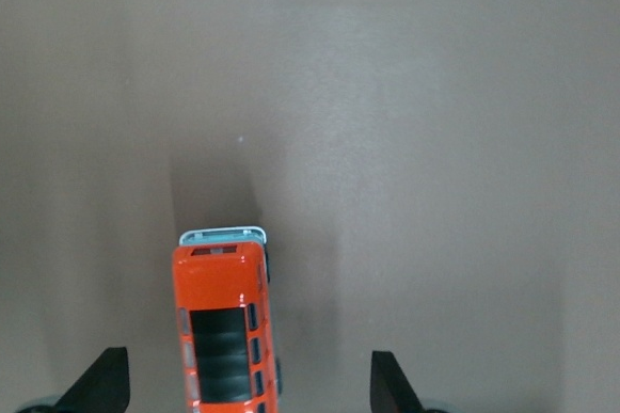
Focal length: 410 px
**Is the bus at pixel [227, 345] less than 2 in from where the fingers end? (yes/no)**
Yes

